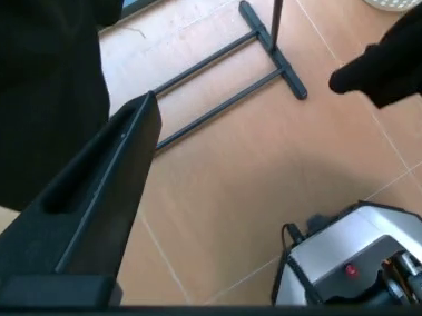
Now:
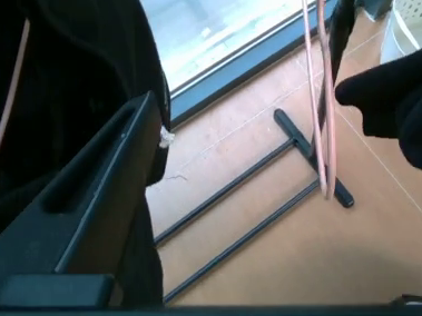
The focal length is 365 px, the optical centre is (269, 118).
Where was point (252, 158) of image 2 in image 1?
[214, 47]
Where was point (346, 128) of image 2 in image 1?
[308, 26]
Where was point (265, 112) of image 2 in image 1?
[231, 4]
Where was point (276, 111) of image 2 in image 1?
[241, 3]
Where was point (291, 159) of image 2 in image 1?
[251, 50]
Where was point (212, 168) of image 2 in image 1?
[173, 54]
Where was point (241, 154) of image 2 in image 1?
[203, 42]
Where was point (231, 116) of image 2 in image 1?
[195, 4]
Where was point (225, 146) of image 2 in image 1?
[188, 33]
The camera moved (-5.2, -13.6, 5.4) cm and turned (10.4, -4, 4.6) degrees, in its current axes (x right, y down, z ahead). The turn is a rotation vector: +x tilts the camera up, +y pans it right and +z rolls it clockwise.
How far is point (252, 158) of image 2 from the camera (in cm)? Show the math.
In image 1: (214, 47)
Lens distortion: small
Corrected for the turn = (214, 47) rotated by (-10.4, 4, -4.6) degrees = (238, 118)
Parallax in y = 118 - 158 = -40 px
Pixels from centre = 118 - 118 = 0 px
Depth = (focal length * move down - pixels from centre * move ahead) / parallax = (365 * (-13.6) - 0 * 5.4) / (-40) = (-4964 - 0) / (-40) = -4964 / (-40) = 124.1 cm
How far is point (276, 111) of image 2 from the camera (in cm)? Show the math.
In image 1: (241, 3)
Lens distortion: small
Corrected for the turn = (241, 3) rotated by (-10.4, 4, -4.6) degrees = (261, 74)
Parallax in y = 74 - 111 = -37 px
Pixels from centre = 74 - 118 = -44 px
Depth = (focal length * move down - pixels from centre * move ahead) / parallax = (365 * (-13.6) - (-44) * 5.4) / (-37) = (-4964 - (-237.6)) / (-37) = -4726.4 / (-37) = 127.7 cm
